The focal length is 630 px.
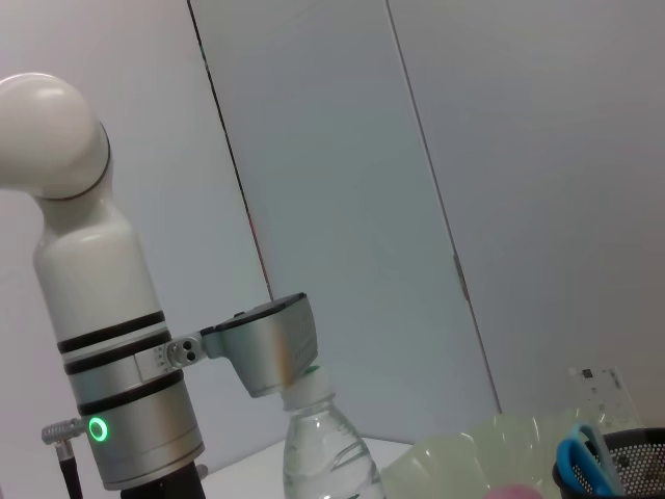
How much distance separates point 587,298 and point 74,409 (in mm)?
615

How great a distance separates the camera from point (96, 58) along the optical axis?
2.784 feet

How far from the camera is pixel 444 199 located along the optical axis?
24.32 inches

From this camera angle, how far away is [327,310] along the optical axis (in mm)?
830

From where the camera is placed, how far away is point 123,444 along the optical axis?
32.5 centimetres

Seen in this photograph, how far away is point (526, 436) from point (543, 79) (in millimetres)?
309

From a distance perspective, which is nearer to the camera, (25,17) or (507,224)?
(507,224)

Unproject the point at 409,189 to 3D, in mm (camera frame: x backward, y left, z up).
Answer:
(-651, -73, 63)

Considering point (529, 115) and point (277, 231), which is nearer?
point (529, 115)

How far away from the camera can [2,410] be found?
0.743m

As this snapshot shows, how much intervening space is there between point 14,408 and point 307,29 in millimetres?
560

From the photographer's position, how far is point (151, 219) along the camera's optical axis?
2.829ft

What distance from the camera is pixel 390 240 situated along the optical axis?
697mm

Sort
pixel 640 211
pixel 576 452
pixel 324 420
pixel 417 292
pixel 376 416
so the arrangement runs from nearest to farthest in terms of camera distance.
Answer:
pixel 576 452 < pixel 324 420 < pixel 640 211 < pixel 417 292 < pixel 376 416

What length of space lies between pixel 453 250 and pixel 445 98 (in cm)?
14.7

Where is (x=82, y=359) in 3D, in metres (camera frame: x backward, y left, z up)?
(-0.330, 0.133, -0.056)

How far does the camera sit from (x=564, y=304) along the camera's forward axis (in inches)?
21.15

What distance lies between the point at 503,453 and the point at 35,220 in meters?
0.606

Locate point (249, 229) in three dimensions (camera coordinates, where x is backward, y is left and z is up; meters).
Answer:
(-0.942, 0.134, 0.032)

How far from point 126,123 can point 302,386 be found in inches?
23.98

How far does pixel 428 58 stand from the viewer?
1.936 ft

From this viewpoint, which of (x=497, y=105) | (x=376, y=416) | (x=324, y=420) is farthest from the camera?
(x=376, y=416)

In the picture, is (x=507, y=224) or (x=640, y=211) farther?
(x=507, y=224)
